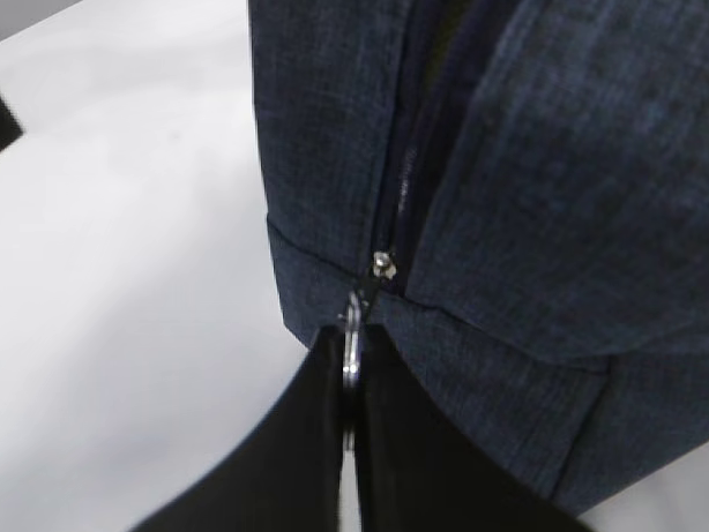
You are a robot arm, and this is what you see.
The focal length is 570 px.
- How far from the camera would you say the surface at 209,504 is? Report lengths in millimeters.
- Roughly 63 mm
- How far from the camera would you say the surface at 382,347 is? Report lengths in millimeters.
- Roughly 105 mm
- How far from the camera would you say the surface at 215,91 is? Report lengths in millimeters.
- Roughly 452 mm
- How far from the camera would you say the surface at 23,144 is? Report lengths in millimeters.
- Roughly 455 mm
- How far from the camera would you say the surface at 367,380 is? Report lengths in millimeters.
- Roughly 95 mm
